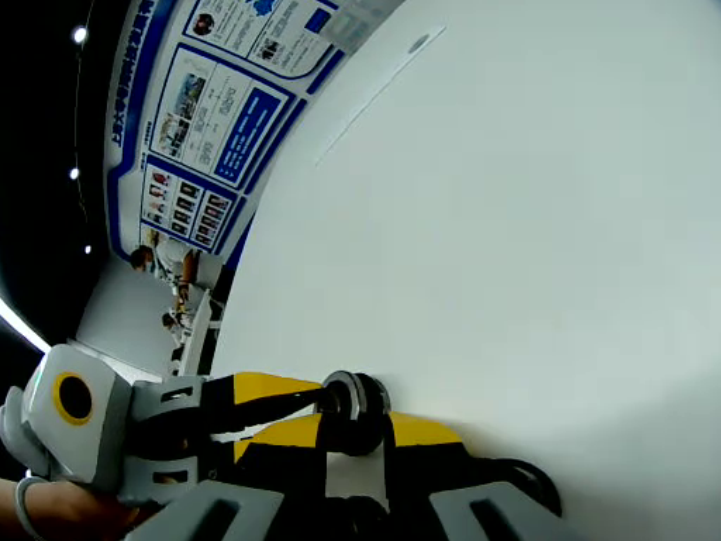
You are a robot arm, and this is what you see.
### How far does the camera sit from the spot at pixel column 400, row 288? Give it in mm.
The distance from the camera to the spot at pixel column 400, row 288 is 160 mm.

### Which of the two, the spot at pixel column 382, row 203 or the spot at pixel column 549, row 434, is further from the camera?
Comparing the spot at pixel column 549, row 434 and the spot at pixel column 382, row 203, the more distant object is the spot at pixel column 382, row 203.

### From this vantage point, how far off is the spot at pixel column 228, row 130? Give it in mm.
The range from the camera to the spot at pixel column 228, row 130 is 2113 mm.

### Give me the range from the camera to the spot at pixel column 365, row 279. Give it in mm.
The picture puts the spot at pixel column 365, row 279 at a depth of 194 mm.

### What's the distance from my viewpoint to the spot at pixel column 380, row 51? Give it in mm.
The estimated depth of the spot at pixel column 380, row 51 from the camera is 471 mm.

